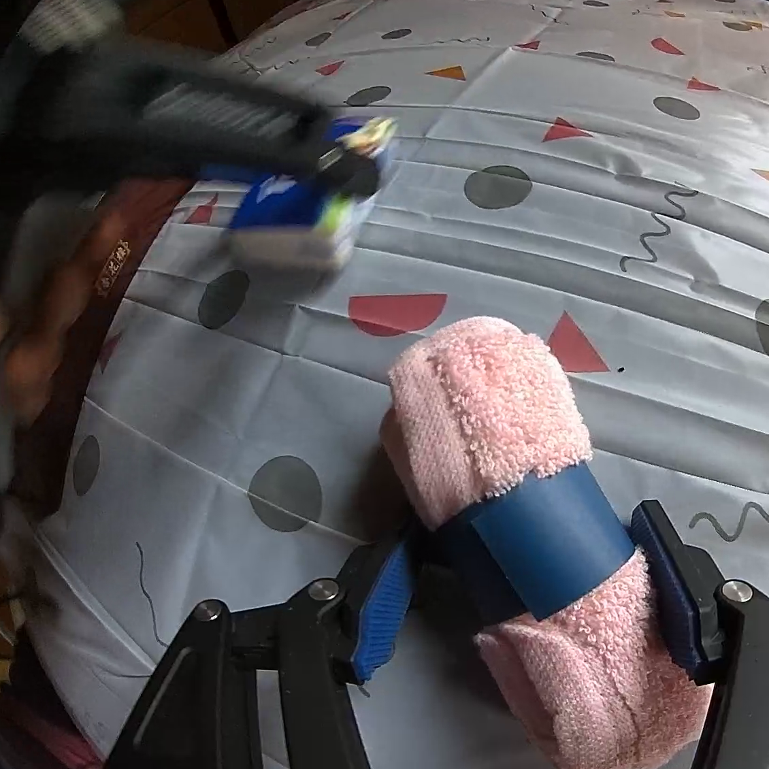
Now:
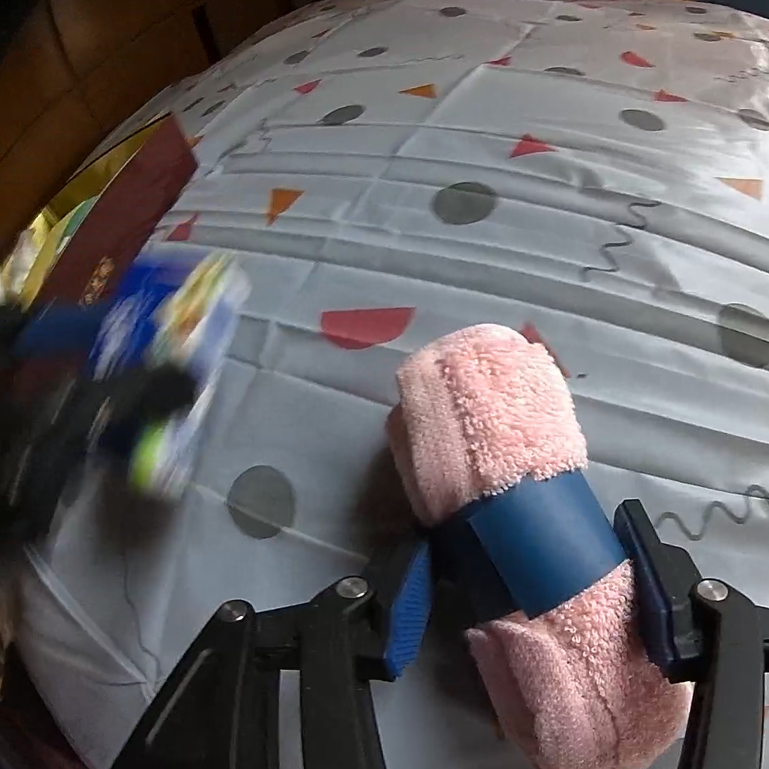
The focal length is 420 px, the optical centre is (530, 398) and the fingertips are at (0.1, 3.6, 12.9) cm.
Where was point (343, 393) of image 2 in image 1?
[371, 381]
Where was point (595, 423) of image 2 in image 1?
[630, 419]
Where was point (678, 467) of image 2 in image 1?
[715, 467]
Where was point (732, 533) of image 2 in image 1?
[766, 534]
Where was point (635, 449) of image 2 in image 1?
[673, 447]
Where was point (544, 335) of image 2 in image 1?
[580, 326]
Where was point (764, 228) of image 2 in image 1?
out of view
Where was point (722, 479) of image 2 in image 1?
[758, 479]
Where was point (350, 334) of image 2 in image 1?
[381, 320]
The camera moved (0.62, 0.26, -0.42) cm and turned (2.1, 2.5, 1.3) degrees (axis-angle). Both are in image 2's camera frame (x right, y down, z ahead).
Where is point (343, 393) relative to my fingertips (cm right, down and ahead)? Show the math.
In image 1: (371, 381)
Lens distortion: small
Corrected for the turn = (371, 381) rotated by (-2.1, -2.5, -1.3) degrees = (350, 400)
Parallax in x = 350 - 343 = 7 px, too small to triangulate
Depth by eye: about 13.7 cm
Right of the camera: about -6.6 cm
Down from the camera: about -0.2 cm
From the fingertips = (right, down, depth) - fingertips = (-6.6, -0.2, 13.7) - (0.1, 3.6, 12.9) = (-6.7, -3.8, 0.8) cm
Between the fingers? no
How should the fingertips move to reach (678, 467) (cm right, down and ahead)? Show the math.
In image 1: (715, 467)
Lens distortion: too large to triangulate
Depth by eye: about 13.2 cm
Right of the camera: about 4.9 cm
Down from the camera: about 2.3 cm
From the fingertips = (right, down, depth) - fingertips = (4.9, 2.3, 13.2) - (0.1, 3.6, 12.9) = (4.8, -1.3, 0.3) cm
Between the fingers? maybe
